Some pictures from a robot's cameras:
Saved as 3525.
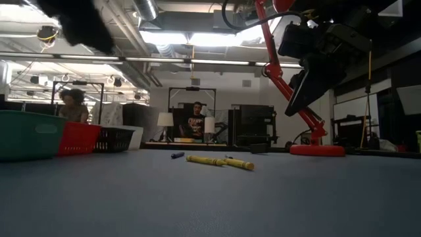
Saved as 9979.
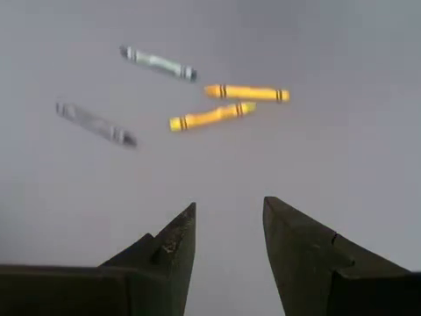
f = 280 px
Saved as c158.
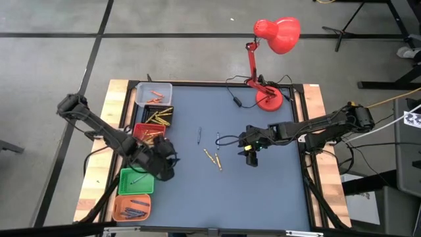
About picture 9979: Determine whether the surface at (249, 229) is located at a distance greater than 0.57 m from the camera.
nope
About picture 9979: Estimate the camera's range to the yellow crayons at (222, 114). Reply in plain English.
Along the camera's viewing axis, the yellow crayons at (222, 114) is 0.295 m out.
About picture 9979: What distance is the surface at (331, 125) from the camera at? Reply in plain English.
The camera sees the surface at (331, 125) at a depth of 0.308 m.
